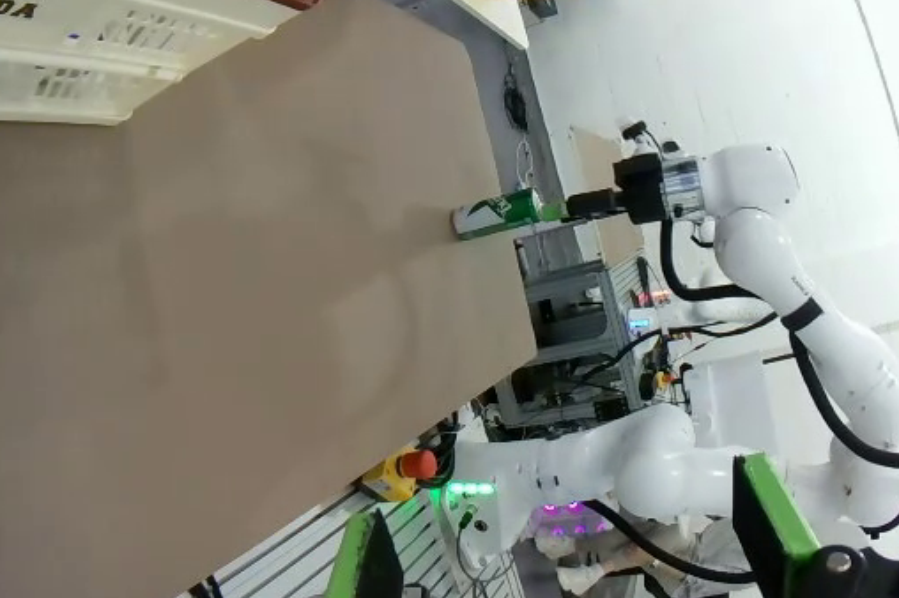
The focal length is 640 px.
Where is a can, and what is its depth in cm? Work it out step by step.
Pixel: (508, 211)
Edge pixels: (453, 227), (542, 202)
Size in the image = sqrt((542 - 453)^2 + (227 - 202)^2) = 92 px
Physical size: about 13.9 cm
Distance from the camera = focal length * physical size / size in the image = 640 * 13.9 / 92 = 96.7 cm
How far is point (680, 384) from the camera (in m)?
2.895
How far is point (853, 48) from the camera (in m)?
3.659
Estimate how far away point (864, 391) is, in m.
0.695
